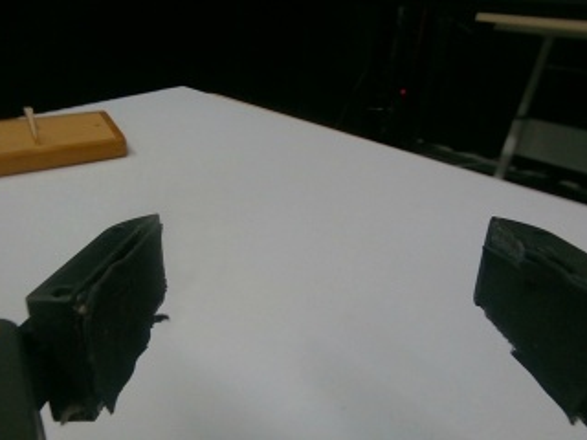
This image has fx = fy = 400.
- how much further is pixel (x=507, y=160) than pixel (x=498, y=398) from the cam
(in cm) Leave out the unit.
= 142.4
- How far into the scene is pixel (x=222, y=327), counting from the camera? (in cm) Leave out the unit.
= 24.1
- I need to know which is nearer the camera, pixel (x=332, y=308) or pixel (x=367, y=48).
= pixel (x=332, y=308)
